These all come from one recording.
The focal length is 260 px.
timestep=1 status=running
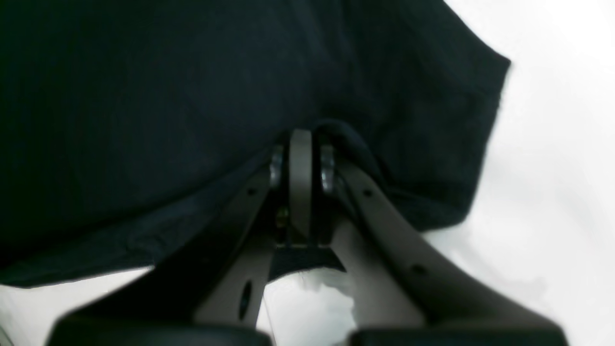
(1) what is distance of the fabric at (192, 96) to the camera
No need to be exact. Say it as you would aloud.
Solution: Six inches.
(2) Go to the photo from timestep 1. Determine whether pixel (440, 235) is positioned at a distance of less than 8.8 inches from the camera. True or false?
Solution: True.
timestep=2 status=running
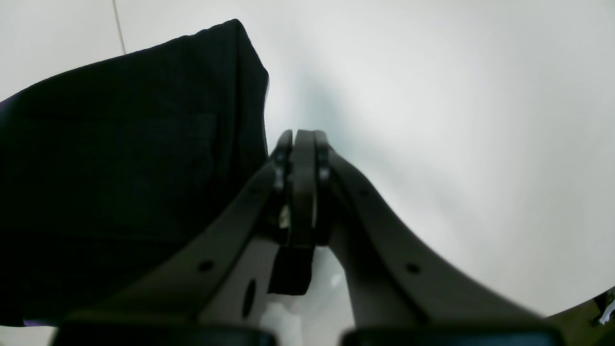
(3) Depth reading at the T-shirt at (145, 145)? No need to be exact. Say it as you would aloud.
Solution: Eight inches.
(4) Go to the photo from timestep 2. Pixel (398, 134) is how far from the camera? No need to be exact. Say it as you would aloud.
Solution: Nine inches.
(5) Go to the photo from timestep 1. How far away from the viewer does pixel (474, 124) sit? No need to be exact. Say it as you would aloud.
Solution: Six inches.
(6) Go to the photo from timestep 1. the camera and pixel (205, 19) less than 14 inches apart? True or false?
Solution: True.
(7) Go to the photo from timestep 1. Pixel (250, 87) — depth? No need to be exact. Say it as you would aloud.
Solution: Six inches.
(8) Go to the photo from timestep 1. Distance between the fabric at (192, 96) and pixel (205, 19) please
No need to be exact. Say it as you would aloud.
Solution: Two inches.
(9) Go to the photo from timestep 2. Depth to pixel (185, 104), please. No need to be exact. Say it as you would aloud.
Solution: Eight inches.
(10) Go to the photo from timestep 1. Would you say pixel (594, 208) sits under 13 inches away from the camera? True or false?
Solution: True.
